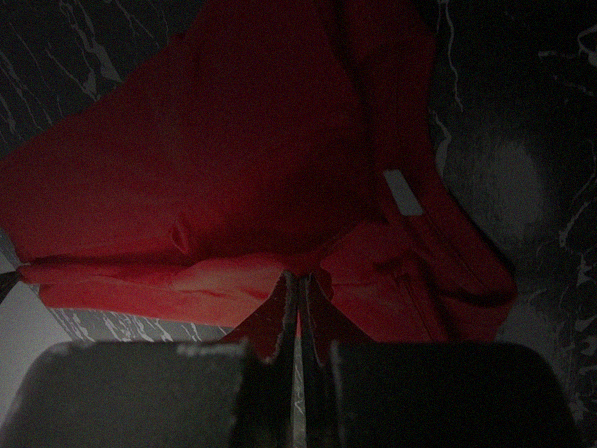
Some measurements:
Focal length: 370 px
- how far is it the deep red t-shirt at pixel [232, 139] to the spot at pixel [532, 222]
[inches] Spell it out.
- seven inches
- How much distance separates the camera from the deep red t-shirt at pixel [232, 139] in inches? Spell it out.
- nine inches
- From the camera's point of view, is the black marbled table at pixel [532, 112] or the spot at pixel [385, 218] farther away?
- the spot at pixel [385, 218]
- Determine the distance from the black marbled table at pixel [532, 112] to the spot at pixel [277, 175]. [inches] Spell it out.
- six inches
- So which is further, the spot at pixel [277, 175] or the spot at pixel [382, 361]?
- the spot at pixel [277, 175]
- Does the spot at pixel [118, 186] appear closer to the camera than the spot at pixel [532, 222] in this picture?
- no
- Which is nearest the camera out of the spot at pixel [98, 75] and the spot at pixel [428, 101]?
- the spot at pixel [428, 101]
